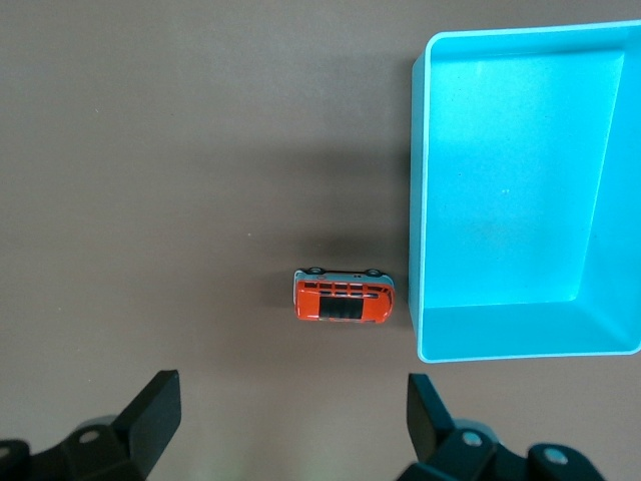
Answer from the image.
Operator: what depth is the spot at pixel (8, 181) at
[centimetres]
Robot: 45.9 cm
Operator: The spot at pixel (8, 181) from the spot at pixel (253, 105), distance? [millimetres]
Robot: 311 mm
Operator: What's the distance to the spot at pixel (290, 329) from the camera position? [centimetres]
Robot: 52.5 cm
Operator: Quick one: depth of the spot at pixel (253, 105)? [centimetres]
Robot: 43.0 cm
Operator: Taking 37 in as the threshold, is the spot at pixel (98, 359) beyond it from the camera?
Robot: nope
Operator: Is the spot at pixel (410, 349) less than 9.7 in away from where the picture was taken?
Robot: nope
